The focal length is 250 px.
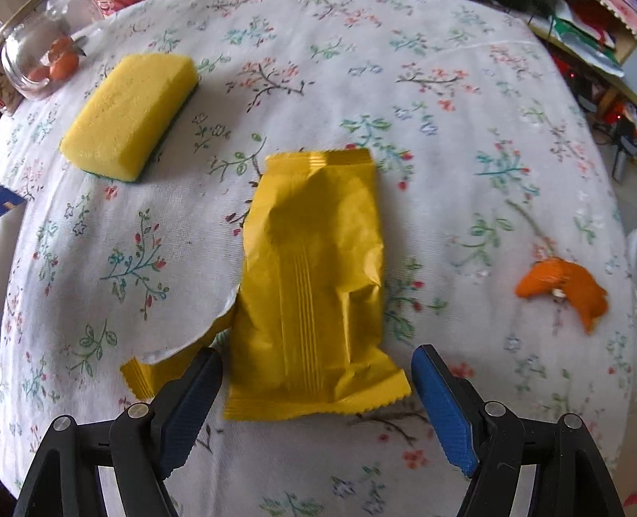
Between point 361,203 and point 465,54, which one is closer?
point 361,203

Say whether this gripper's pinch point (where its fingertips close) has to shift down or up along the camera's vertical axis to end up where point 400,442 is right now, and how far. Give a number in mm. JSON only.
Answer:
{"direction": "down", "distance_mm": 29}

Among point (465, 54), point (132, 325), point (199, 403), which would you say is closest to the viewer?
point (199, 403)

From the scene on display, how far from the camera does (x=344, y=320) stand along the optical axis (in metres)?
0.092

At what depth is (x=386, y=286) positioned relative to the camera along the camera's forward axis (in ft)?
0.331

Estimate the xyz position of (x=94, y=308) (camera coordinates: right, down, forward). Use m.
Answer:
(-0.103, 0.019, 0.098)

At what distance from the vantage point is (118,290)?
0.330ft

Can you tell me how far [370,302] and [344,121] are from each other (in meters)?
0.086

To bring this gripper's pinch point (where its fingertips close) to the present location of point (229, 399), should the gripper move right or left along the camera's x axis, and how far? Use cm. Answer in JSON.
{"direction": "left", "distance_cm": 3.3}

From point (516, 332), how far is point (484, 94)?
0.145 m

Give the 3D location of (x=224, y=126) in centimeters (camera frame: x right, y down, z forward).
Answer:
(-4.7, -7.0, 12.2)

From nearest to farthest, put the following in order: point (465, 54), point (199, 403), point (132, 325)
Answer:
point (199, 403) < point (132, 325) < point (465, 54)

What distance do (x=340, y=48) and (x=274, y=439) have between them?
0.212m

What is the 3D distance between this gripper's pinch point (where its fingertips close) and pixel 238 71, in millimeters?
162

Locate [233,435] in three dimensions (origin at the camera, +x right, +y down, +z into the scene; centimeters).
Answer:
(-3.1, 6.2, 8.6)

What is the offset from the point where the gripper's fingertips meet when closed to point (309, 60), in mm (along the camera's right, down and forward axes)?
(-6, -161, 6)

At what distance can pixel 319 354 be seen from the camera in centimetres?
8.9

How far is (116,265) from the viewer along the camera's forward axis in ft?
0.340

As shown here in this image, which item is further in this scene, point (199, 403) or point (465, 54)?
point (465, 54)

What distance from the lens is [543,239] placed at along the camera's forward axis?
4.15 inches

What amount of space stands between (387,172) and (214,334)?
9.5 centimetres

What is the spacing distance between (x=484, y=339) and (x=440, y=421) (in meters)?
0.040

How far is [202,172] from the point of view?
11.5 cm

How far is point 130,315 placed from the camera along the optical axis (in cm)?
9.8

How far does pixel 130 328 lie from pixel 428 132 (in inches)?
6.48

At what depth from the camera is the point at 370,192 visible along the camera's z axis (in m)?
0.103

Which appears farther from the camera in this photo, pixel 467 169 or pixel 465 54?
pixel 465 54
